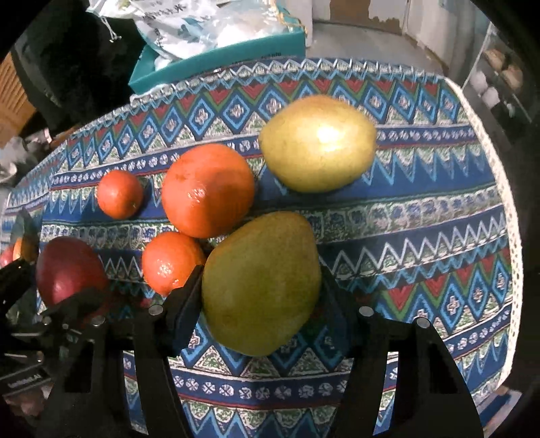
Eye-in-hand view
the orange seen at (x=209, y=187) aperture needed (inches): 2.4
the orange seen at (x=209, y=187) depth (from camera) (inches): 4.6
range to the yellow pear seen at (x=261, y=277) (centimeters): 8.2
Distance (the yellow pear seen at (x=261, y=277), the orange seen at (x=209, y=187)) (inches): 2.4
